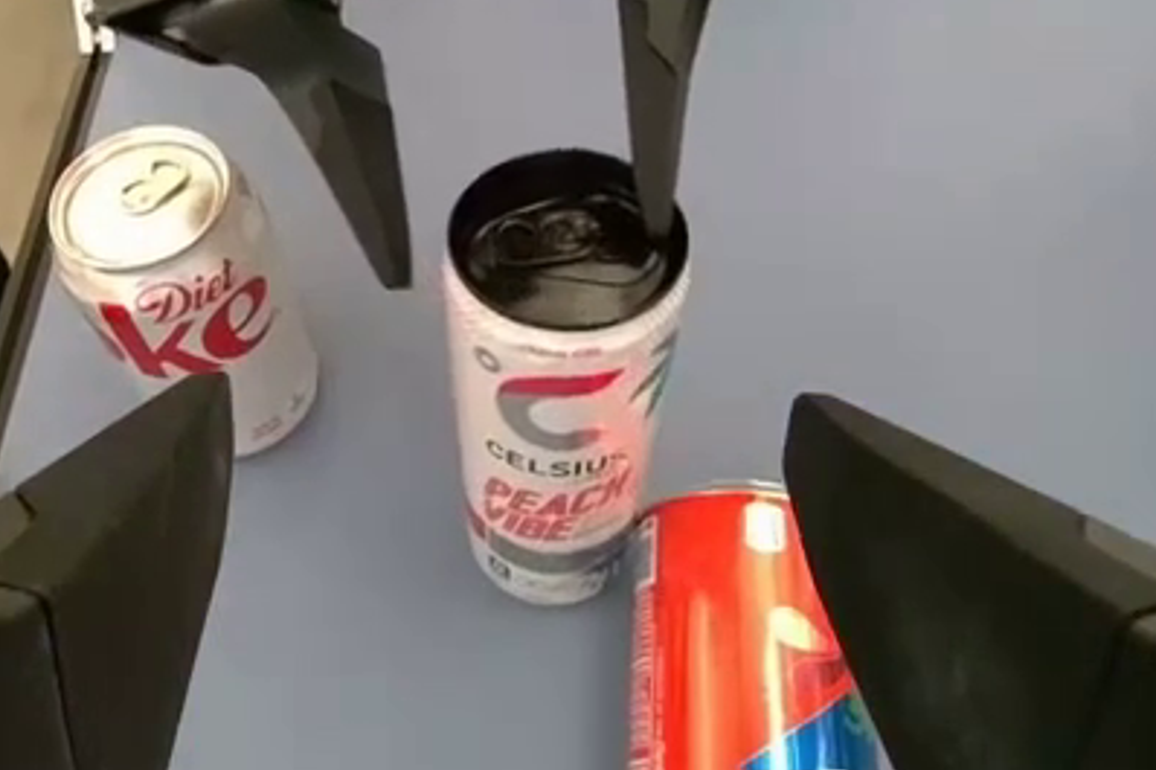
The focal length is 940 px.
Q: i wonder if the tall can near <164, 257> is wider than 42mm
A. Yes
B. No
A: A
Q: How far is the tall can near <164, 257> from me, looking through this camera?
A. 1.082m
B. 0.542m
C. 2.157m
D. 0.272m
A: D
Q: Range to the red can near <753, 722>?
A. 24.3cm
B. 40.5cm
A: A
